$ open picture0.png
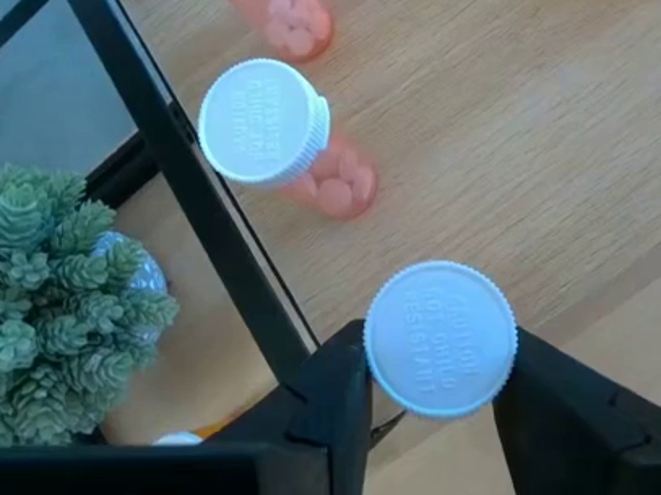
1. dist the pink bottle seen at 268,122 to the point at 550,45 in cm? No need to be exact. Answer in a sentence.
Going straight from the pink bottle seen at 268,122 to the point at 550,45 covers 10 cm.
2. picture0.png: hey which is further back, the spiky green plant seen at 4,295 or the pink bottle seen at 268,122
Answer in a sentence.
Looking at the spiky green plant seen at 4,295 and the pink bottle seen at 268,122, the one further back is the spiky green plant.
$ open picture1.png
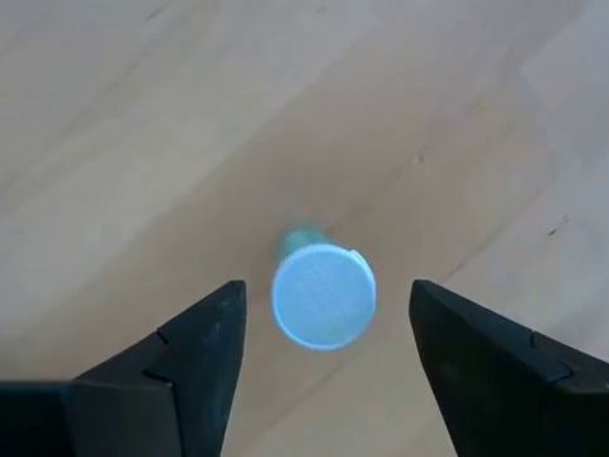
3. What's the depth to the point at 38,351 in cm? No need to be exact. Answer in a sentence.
From the viewpoint of this photo, the point at 38,351 is 16 cm away.
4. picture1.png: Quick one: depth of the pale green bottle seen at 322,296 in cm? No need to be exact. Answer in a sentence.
The pale green bottle seen at 322,296 appears at a camera distance of 10 cm.
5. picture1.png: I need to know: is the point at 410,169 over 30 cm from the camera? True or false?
False
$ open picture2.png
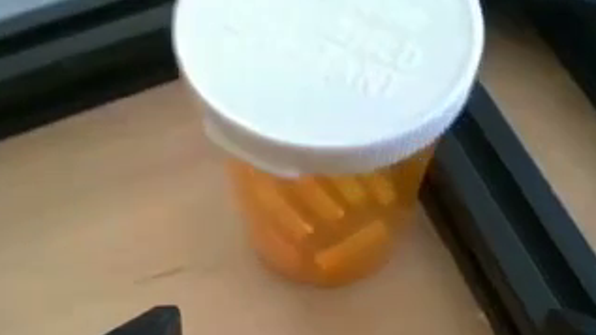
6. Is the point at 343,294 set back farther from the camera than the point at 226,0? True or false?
True
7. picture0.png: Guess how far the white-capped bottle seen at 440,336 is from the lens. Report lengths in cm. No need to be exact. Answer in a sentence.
Seen from the camera, the white-capped bottle seen at 440,336 lies at a depth of 9 cm.
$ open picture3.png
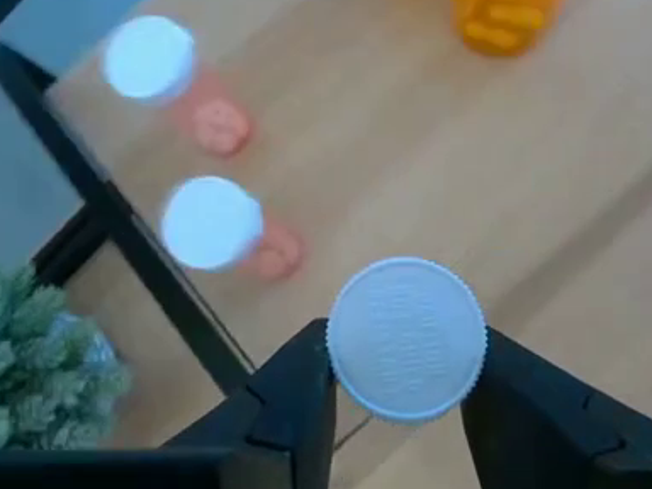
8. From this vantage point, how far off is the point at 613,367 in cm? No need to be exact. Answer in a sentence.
The camera sees the point at 613,367 at a depth of 31 cm.
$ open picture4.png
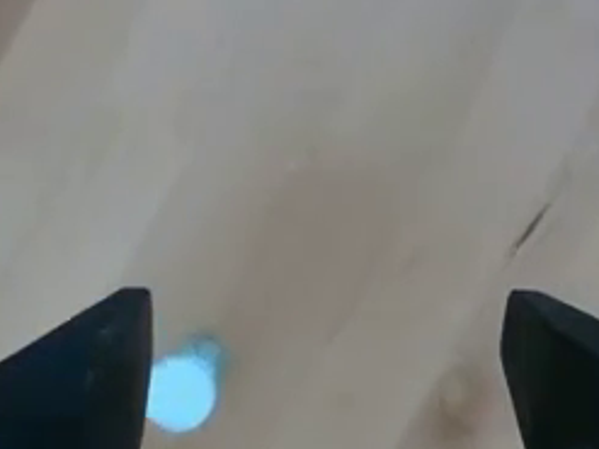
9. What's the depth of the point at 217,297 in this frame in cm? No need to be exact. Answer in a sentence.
Measured from the camera, the point at 217,297 is 34 cm away.
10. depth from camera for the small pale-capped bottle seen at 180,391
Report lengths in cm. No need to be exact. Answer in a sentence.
The distance between the lens and the small pale-capped bottle seen at 180,391 is 28 cm.
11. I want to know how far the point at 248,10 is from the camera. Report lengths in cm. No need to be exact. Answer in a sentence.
Seen from the camera, the point at 248,10 lies at a depth of 34 cm.
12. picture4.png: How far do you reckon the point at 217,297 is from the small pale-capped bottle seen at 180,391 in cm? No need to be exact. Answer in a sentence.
Measured point to point, the point at 217,297 and the small pale-capped bottle seen at 180,391 are 7 cm apart.
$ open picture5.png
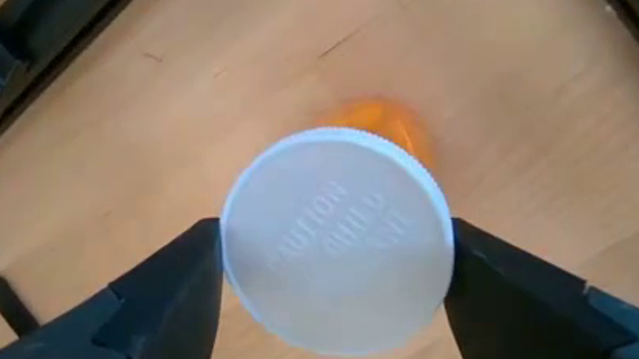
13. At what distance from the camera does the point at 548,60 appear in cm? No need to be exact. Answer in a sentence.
The point at 548,60 has a depth from the camera of 15 cm.
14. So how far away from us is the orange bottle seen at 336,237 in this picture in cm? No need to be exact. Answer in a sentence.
In this image, the depth of the orange bottle seen at 336,237 is roughly 9 cm.
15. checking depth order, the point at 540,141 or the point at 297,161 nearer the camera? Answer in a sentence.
Comparing the point at 540,141 with the point at 297,161, the nearer to the camera is the point at 297,161.
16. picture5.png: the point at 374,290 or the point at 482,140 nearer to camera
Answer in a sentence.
Of the point at 374,290 and the point at 482,140, the shallower in depth is the point at 374,290.
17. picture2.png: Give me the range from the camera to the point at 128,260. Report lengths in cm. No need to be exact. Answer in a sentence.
The picture puts the point at 128,260 at a depth of 14 cm.
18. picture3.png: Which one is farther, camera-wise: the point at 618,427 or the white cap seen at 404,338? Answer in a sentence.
Between the point at 618,427 and the white cap seen at 404,338, the more distant from the lens is the white cap seen at 404,338.
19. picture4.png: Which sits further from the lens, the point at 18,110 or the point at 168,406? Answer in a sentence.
Out of the point at 168,406 and the point at 18,110, the one further from the camera is the point at 18,110.
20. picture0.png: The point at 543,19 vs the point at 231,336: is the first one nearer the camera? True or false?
True
